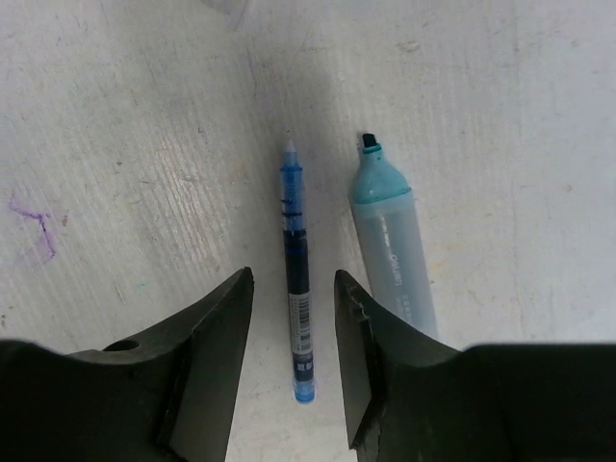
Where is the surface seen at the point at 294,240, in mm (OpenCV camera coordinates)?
(-6, 1, 152)

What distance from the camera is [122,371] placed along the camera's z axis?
48 millimetres

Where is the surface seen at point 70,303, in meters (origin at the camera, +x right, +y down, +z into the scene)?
(-0.104, 0.029, 0.164)

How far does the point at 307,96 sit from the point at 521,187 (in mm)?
98

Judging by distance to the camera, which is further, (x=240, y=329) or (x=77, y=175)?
(x=77, y=175)

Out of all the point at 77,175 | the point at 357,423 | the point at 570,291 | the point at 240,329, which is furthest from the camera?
the point at 570,291

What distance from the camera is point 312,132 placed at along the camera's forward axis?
0.15 m

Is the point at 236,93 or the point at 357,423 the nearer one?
the point at 357,423

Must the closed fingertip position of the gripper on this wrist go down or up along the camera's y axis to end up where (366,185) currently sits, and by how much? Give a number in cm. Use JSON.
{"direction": "up", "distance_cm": 3.6}

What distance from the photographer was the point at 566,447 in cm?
2.9

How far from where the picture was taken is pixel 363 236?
6.01 inches

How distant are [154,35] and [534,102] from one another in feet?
0.48

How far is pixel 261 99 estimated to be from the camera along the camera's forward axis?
14.3cm

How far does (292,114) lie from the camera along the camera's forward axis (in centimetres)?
14.5

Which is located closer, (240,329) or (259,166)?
(240,329)

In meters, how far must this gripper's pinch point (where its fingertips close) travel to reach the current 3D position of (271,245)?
0.02

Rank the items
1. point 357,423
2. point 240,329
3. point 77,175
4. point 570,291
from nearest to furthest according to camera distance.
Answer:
point 357,423, point 240,329, point 77,175, point 570,291

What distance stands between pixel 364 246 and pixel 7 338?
169mm

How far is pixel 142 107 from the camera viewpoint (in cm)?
14.1

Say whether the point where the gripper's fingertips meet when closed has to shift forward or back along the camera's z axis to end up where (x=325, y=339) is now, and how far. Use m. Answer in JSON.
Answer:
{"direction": "forward", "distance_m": 0.028}

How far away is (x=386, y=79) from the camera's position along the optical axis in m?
0.14

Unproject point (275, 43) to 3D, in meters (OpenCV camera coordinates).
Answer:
(-0.012, -0.070, 0.137)

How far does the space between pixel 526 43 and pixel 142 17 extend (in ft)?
0.47

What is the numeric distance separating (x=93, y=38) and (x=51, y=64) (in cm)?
1.8

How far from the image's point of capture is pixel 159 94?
0.459ft

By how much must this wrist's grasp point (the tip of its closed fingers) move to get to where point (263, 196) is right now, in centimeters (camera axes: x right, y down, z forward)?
(-1.2, -3.3, 0.5)

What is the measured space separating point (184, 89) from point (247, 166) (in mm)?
36
